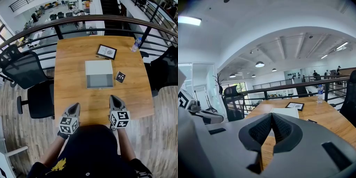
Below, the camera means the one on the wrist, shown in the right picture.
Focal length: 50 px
Checking the surface at (267, 54) against the box at (285, 112), the one with less depth is the box at (285, 112).
Checking the surface at (292, 57) against the surface at (292, 104), the one with less depth is the surface at (292, 104).
Checking the surface at (269, 103) against the surface at (224, 77), the one with less depth is the surface at (269, 103).
Checking the surface at (282, 72) against the surface at (225, 87), the one with less depth is the surface at (225, 87).
